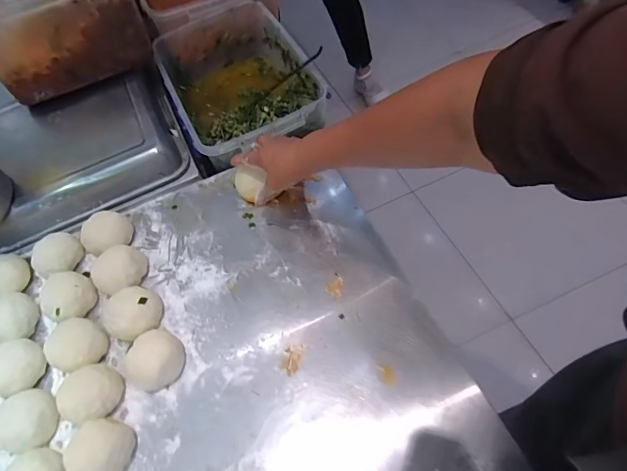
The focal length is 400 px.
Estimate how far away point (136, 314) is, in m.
0.531
